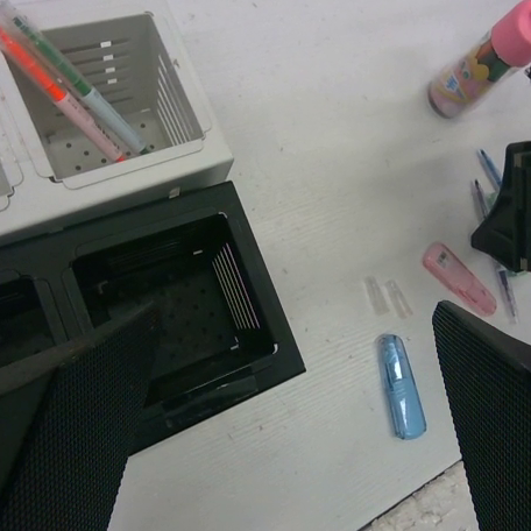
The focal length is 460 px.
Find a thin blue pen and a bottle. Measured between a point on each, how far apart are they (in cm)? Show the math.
Thin blue pen: at (487, 167), depth ~ 46.0 cm
Bottle: at (515, 41), depth ~ 34.7 cm
Difference across the image ~ 7.8 cm
Depth difference = 46.0 - 34.7 = 11.3 cm
Straight-line distance = sqrt(difference across the image**2 + depth difference**2) = sqrt(7.8**2 + 11.3**2) = 13.7 cm
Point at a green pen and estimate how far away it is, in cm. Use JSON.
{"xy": [15, 21], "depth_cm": 20.7}
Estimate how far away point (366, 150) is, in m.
0.42
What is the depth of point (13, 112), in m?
0.21
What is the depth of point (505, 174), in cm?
34.9
